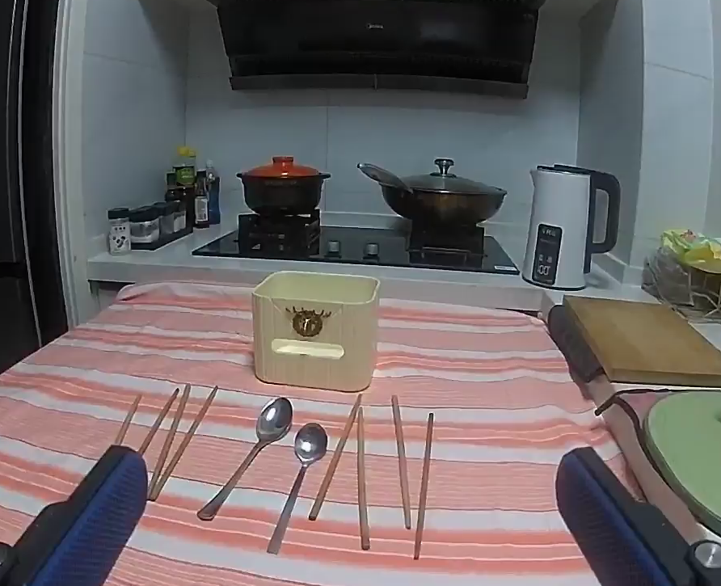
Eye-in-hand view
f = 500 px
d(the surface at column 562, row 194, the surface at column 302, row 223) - 66.3cm.
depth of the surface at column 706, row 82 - 87.0cm.
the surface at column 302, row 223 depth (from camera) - 128.7cm.
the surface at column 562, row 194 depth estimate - 92.0cm.
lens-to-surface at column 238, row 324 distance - 87.5cm.
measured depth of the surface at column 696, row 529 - 30.8cm.
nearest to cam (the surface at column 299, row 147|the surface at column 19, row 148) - The surface at column 19, row 148.
